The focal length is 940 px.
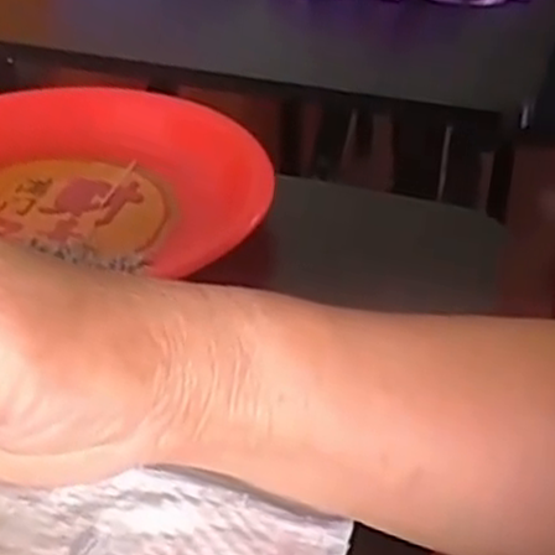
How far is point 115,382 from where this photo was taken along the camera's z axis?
22.8 centimetres

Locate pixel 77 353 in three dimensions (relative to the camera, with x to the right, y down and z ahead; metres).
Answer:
(-0.046, 0.018, 0.217)

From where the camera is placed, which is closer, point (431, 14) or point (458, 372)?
point (458, 372)

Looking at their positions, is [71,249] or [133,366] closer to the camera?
[133,366]

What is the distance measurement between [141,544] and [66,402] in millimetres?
113

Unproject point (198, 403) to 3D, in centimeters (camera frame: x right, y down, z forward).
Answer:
(-2.1, 3.4, 25.6)

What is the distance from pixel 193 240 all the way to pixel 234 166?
0.06 metres

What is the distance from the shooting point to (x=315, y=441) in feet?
0.92

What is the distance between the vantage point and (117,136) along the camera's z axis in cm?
56.5

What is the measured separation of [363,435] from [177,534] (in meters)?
0.08

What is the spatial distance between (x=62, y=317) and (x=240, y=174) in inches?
11.05

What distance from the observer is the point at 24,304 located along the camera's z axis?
0.690 ft

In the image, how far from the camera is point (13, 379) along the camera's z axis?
0.21 m

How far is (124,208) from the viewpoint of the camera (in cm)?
49.8

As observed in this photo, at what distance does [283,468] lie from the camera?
0.29 m

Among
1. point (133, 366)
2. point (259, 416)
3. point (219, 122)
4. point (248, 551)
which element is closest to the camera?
point (133, 366)

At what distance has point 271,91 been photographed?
2.217 ft

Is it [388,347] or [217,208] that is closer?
[388,347]

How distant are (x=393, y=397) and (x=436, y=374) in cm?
1.7

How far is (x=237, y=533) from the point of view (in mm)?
318

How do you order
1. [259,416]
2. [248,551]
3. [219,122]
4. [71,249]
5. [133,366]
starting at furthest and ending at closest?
1. [219,122]
2. [71,249]
3. [248,551]
4. [259,416]
5. [133,366]

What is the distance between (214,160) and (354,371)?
0.826 feet

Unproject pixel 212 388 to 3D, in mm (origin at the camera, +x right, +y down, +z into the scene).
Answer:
(-18, 30, 257)
